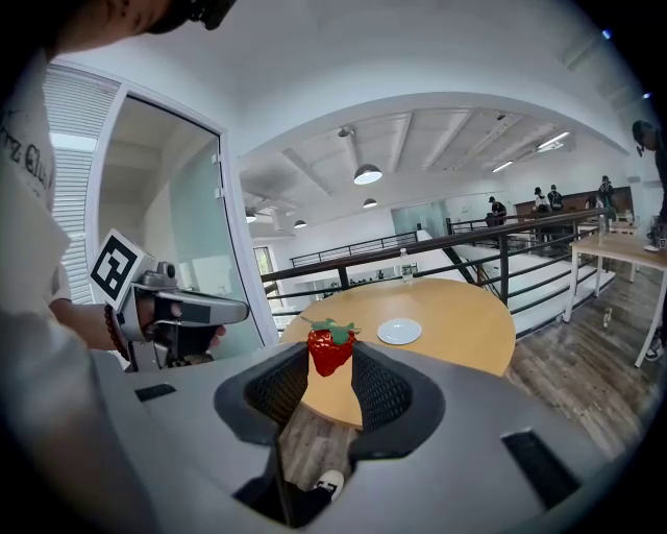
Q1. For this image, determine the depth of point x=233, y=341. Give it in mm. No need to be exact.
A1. 1118

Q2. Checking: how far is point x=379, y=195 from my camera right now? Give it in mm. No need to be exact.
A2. 5960

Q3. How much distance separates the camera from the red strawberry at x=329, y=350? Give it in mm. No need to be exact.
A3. 103

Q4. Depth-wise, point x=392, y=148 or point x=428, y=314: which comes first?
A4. point x=428, y=314

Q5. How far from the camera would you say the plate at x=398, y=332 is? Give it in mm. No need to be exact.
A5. 506

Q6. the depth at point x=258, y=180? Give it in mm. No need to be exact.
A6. 4023

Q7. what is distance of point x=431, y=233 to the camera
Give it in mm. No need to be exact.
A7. 6037

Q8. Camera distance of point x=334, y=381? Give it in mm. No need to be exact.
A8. 358

